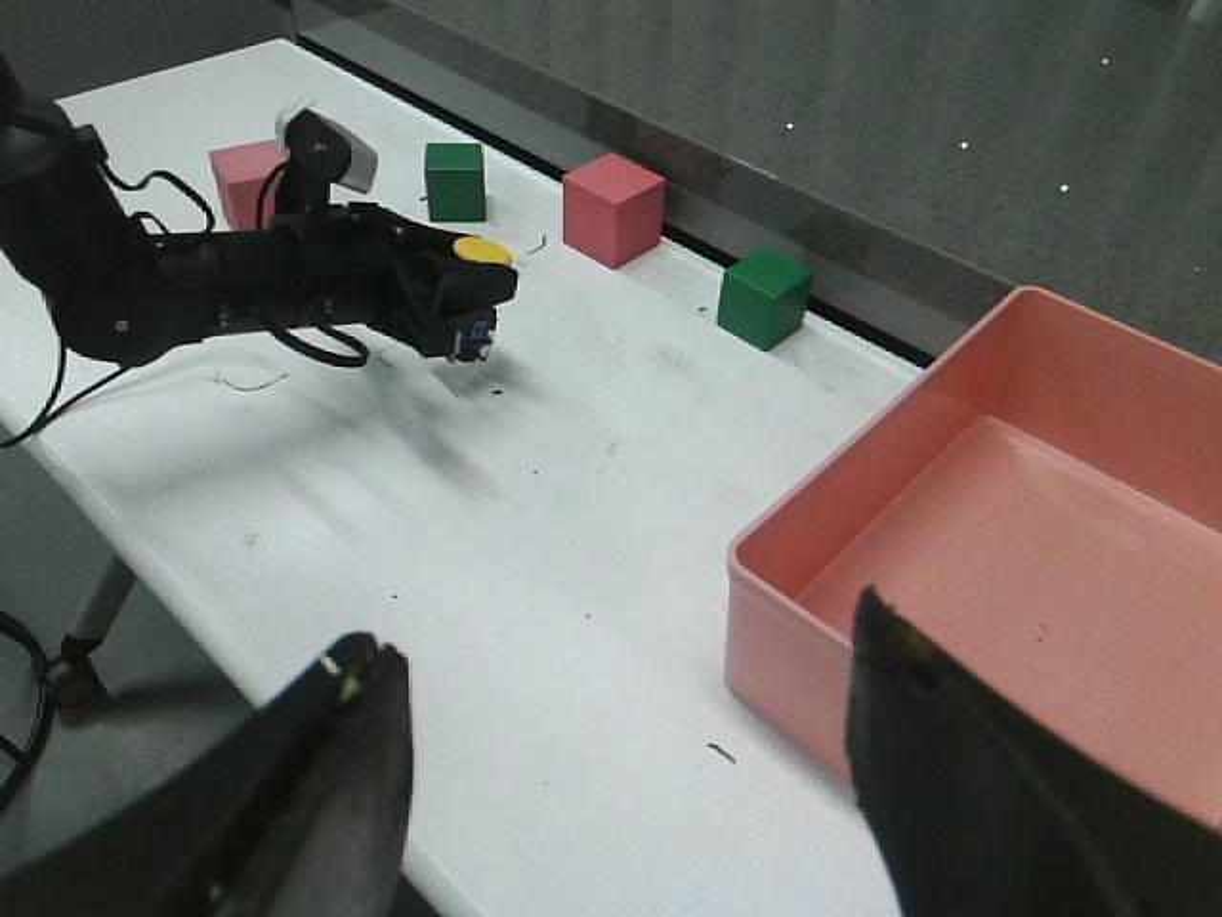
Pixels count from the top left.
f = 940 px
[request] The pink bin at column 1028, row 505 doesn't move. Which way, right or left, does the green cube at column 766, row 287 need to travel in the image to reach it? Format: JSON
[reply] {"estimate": "right"}
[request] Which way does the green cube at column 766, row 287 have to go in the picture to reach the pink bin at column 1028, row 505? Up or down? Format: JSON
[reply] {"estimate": "down"}
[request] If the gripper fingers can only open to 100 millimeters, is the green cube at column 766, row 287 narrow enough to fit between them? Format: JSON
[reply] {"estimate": true}
